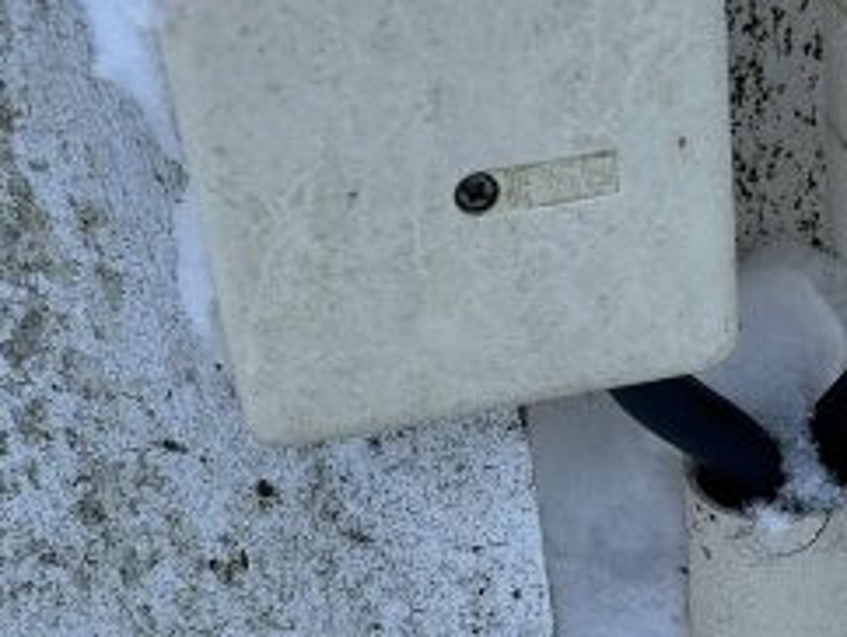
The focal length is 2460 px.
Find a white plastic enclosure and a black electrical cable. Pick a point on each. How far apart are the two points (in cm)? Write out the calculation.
White plastic enclosure: at (463, 166), depth ~ 42.6 cm
Black electrical cable: at (708, 439), depth ~ 49.5 cm
Difference in the image plane ~ 6.6 cm
Depth difference = 49.5 - 42.6 = 6.9 cm
Total distance = sqrt(difference in the image plane**2 + depth difference**2) = sqrt(6.6**2 + 6.9**2) = 9.5 cm
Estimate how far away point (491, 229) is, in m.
0.43
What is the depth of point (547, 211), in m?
0.43
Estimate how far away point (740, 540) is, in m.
0.51
